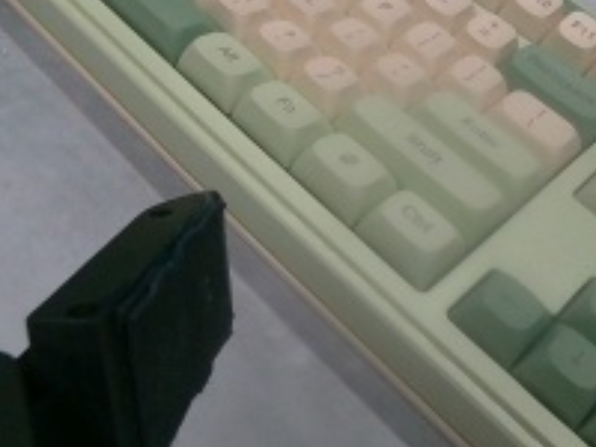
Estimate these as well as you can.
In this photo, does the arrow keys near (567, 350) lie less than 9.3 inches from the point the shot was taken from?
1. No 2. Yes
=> 2
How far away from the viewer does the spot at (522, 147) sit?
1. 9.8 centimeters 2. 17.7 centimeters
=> 2
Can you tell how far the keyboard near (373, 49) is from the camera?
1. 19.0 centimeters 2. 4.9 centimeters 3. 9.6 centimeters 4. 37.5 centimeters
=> 1
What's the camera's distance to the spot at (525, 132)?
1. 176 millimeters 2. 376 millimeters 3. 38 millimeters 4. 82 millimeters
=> 1
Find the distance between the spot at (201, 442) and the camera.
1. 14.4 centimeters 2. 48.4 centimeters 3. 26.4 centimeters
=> 1
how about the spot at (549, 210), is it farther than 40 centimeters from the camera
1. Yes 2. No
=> 2
